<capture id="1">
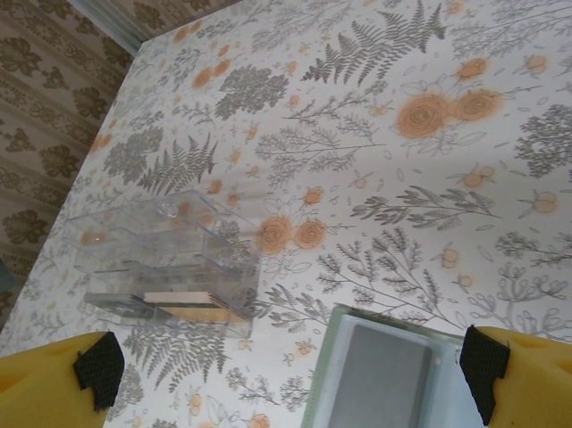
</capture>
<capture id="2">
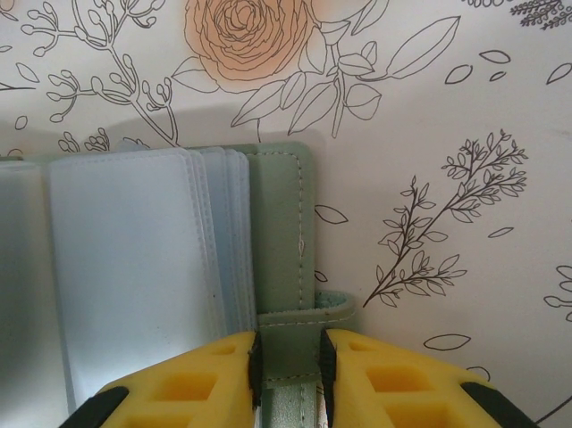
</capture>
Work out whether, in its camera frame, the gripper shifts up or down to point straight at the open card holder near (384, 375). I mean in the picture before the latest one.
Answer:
The gripper should go down.
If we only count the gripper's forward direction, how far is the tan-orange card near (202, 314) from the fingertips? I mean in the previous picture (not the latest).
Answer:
It's 18.1 centimetres.
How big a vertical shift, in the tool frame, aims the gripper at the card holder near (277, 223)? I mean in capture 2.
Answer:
Looks like 3.0 centimetres up.
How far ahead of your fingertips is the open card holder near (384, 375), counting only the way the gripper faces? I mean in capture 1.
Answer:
9.1 centimetres ahead.
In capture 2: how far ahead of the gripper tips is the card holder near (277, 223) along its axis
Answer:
Around 1.5 centimetres to go.
